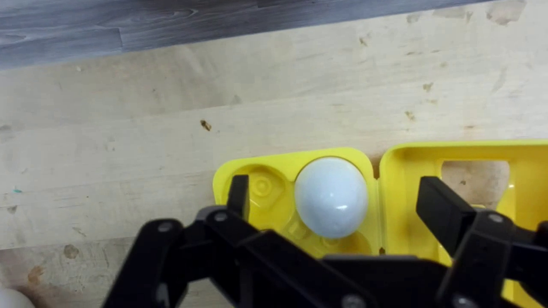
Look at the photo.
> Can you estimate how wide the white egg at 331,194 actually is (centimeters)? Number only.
4.3
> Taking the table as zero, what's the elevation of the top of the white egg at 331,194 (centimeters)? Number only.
5.5
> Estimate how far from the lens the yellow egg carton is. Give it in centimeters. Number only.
21.0
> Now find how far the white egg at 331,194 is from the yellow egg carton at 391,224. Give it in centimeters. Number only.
6.0
